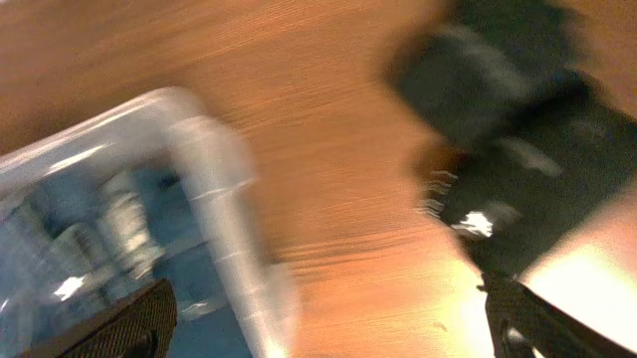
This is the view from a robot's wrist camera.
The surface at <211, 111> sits 38.3 cm from the camera.
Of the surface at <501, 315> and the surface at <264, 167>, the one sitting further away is the surface at <264, 167>.
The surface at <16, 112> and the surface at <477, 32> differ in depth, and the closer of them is the surface at <477, 32>.
